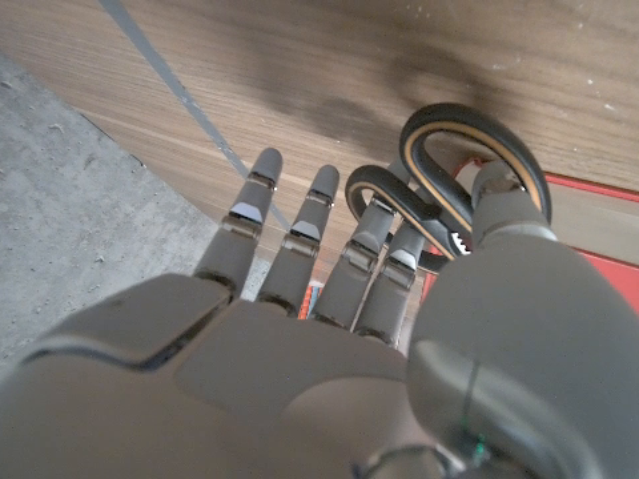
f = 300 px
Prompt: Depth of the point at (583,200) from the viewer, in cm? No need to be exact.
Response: 13 cm.

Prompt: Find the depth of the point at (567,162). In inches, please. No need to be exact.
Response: 5 in.

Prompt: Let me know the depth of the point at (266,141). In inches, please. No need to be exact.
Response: 10 in.

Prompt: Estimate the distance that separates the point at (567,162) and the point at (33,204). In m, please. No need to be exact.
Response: 0.49 m.

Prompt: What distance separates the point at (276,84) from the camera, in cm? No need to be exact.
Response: 18 cm.

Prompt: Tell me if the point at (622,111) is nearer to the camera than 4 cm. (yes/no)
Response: No.

